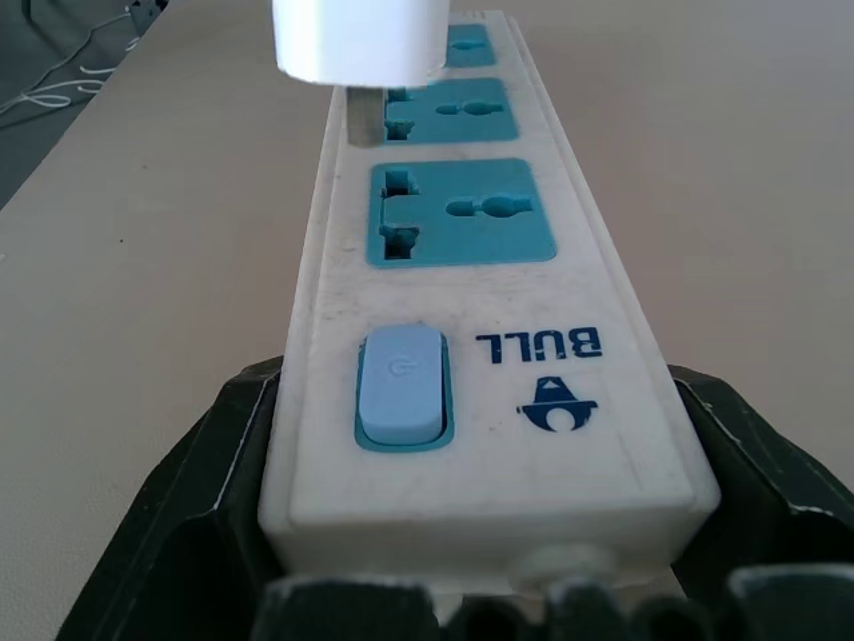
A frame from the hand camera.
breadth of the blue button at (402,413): 0.4 in
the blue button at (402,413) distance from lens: 2.6 in
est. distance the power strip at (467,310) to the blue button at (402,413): 0.9 in
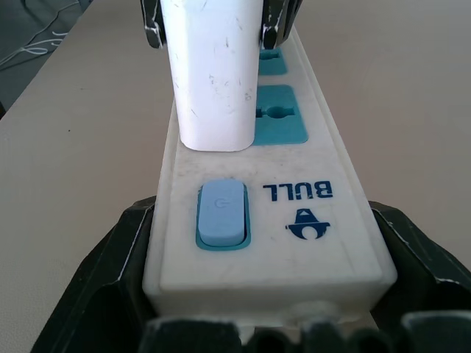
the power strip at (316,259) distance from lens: 2.5 in
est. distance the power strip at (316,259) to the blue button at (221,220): 0.9 in
